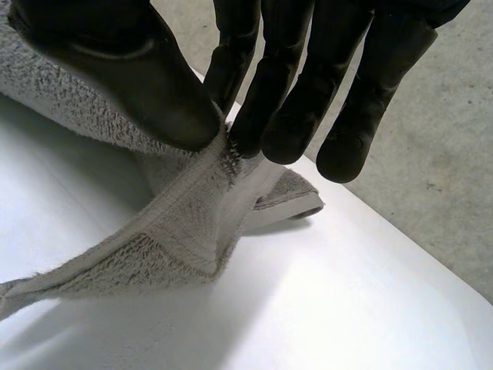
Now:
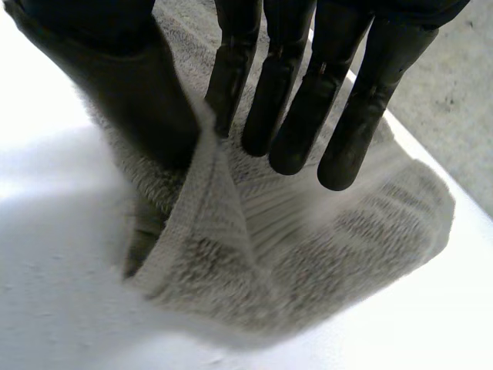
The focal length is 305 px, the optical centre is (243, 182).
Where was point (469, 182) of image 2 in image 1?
[365, 194]
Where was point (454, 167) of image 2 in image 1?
[352, 185]
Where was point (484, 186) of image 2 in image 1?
[375, 195]
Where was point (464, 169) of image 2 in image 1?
[359, 185]
